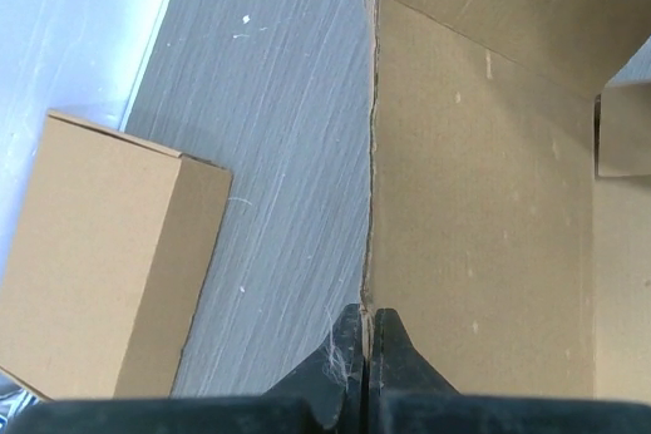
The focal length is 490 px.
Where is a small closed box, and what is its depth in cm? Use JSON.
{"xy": [94, 267], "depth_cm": 43.9}
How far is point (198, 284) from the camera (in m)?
0.47
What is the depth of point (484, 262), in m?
0.22
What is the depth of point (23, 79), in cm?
45.1
